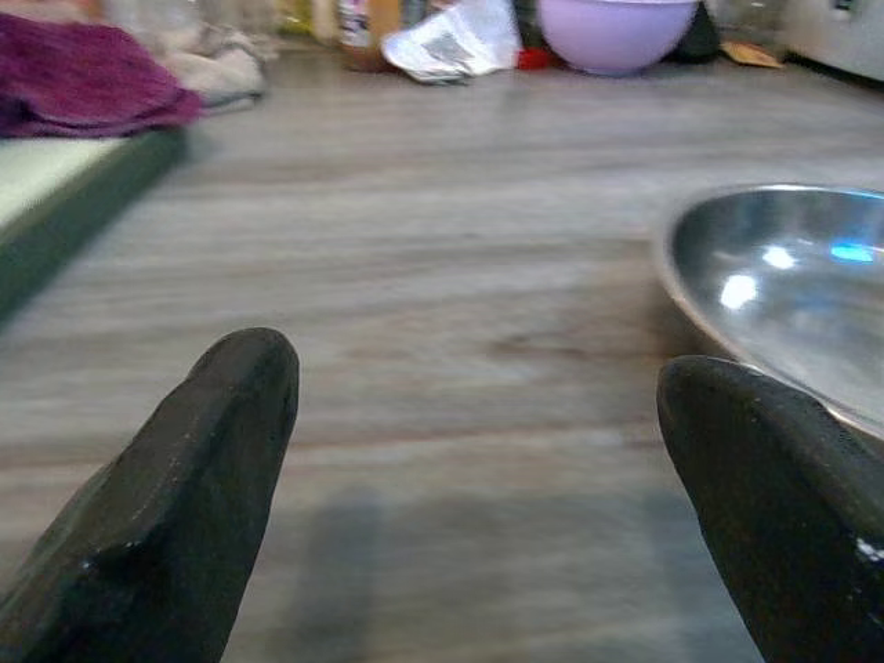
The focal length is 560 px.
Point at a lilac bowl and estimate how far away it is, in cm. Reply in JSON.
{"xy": [609, 37], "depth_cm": 47.0}
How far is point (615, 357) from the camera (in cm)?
18.3
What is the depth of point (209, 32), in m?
0.420
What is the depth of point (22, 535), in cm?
12.8
